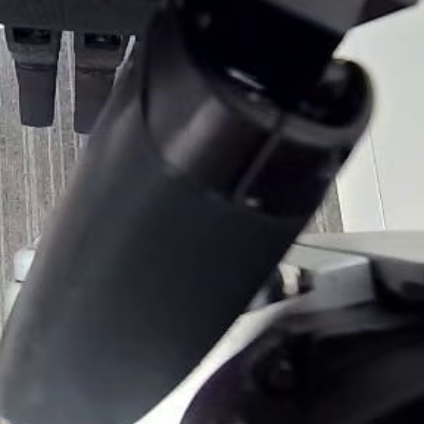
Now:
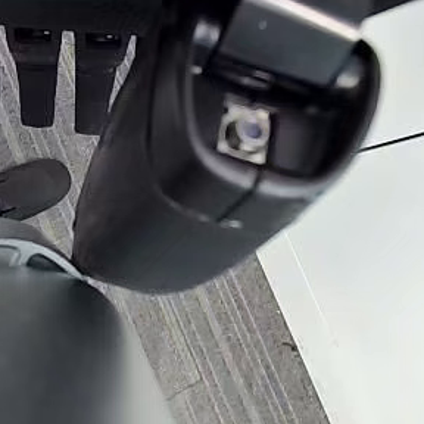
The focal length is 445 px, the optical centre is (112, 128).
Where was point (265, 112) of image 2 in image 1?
moved
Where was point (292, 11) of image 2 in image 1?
moved
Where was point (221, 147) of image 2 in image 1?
moved
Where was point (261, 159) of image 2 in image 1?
moved
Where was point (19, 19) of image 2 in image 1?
on the gripper
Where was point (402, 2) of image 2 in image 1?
on the gripper
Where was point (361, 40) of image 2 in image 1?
on the gripper
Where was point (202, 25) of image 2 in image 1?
on the gripper
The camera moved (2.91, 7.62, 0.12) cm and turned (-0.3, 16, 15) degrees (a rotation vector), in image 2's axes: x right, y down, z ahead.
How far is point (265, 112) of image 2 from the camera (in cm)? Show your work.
In image 1: it moved, so can't triangulate
Depth ≈ 5.3 cm
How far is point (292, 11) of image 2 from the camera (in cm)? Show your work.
In image 1: it moved, so can't triangulate
Depth ≈ 4.8 cm
